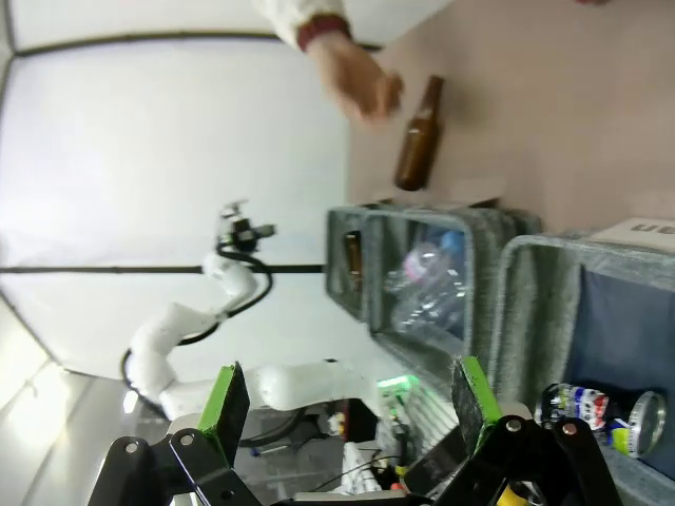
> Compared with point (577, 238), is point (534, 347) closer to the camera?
No.
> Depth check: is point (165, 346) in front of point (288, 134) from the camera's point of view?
Yes.
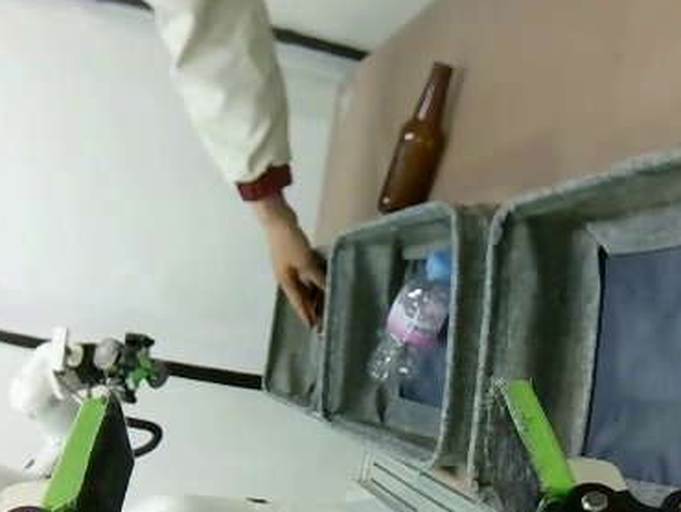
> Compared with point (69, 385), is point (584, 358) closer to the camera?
Yes.
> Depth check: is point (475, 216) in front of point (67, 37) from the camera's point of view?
Yes.
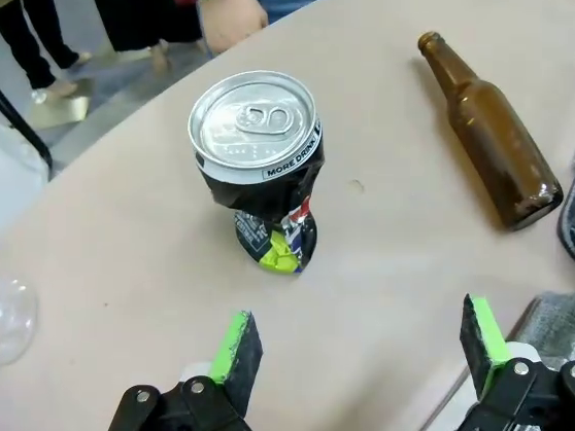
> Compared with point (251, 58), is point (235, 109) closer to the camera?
Yes.
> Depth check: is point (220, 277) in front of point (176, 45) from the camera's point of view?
Yes.
